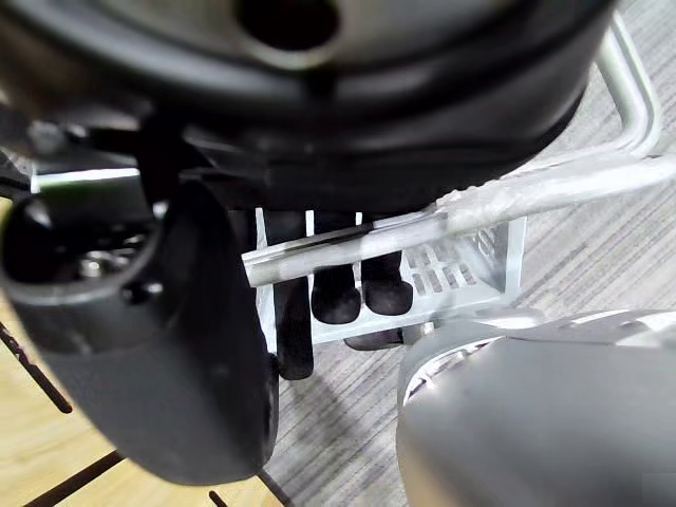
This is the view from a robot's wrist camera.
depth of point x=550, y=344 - 0.127 meters.
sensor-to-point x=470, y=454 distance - 0.112 meters.
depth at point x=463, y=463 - 0.111 meters.
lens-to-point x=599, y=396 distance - 0.101 meters.
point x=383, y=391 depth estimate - 0.645 meters.
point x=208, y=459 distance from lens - 0.067 meters.
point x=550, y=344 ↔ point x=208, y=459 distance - 0.126 meters.
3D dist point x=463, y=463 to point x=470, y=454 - 0.004 meters.
